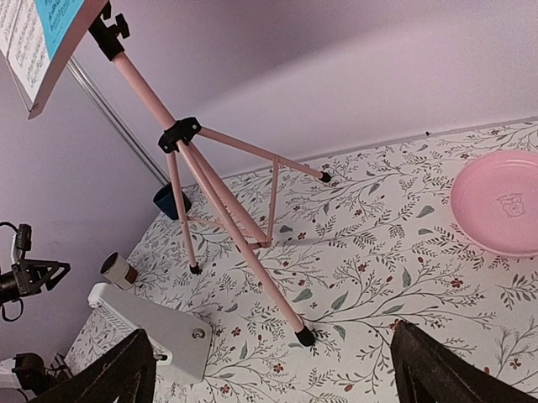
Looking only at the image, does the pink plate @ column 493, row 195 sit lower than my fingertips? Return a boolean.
False
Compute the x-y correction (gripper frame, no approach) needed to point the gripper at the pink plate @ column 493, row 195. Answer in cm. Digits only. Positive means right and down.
33, 5
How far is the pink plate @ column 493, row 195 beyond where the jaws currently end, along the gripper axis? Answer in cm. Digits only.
24
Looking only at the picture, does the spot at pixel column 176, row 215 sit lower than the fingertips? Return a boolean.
False
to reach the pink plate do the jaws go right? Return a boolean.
True
